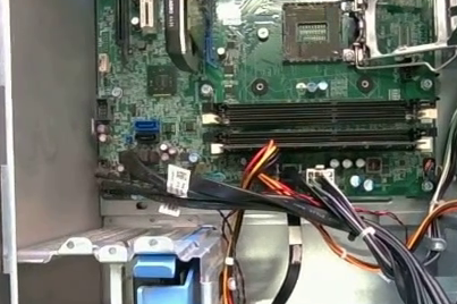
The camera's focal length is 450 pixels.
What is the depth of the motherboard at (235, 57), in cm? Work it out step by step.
True span ≈ 23.5 cm
Opposite edges: (99, 57), (431, 57)
Span in the image = 431 - 99 = 332 px
Distance = focal length · true span / span in the image = 450 · 23.5 / 332 = 31.9 cm
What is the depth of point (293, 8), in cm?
32.0
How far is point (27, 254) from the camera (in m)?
0.201
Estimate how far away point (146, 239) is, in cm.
18.8
